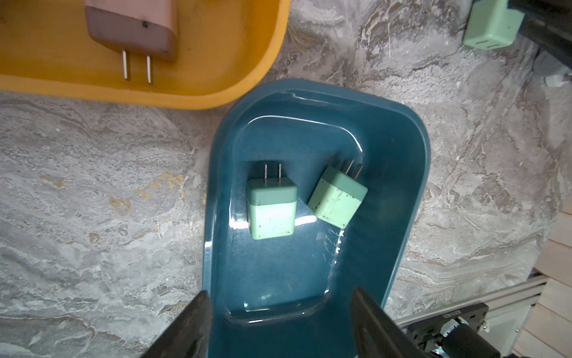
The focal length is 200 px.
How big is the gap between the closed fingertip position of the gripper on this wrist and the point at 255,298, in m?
0.152

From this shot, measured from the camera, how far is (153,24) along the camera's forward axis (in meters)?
0.111

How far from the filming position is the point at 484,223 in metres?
0.315

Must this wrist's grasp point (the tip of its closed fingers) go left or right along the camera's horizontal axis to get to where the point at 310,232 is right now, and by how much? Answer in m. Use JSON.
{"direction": "right", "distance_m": 0.031}

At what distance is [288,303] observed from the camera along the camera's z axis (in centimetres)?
23.9

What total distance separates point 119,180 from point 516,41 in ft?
1.389

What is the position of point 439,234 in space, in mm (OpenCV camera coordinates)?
(230, 72, 290)

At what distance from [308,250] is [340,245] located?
39 millimetres

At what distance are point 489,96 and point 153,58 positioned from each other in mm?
348

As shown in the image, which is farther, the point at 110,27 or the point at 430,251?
the point at 430,251

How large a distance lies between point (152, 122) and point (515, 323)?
2.641 feet

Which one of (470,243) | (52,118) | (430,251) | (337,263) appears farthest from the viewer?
(470,243)

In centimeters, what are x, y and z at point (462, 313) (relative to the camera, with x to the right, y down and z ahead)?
(33.1, 22.5, 36.5)

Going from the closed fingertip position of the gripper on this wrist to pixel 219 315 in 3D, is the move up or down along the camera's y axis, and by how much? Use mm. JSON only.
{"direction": "down", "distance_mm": 77}

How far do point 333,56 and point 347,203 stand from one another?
4.83 inches

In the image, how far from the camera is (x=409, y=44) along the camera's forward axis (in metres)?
0.190

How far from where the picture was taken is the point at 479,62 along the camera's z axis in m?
0.220

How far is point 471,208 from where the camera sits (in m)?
0.294

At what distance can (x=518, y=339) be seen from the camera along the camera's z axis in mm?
502

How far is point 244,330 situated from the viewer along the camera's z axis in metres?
0.217

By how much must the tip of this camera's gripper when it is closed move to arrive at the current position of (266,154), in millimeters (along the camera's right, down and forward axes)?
(-14, -73, 85)

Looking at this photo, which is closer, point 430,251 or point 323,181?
point 323,181

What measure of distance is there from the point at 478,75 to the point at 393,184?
0.173m

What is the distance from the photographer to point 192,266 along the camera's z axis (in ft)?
0.631

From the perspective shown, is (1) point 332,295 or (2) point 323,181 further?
(1) point 332,295

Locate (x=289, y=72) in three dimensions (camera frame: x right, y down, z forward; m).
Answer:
(0.006, -0.085, 0.166)

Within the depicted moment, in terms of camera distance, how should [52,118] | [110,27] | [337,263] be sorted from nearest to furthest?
[110,27] → [52,118] → [337,263]
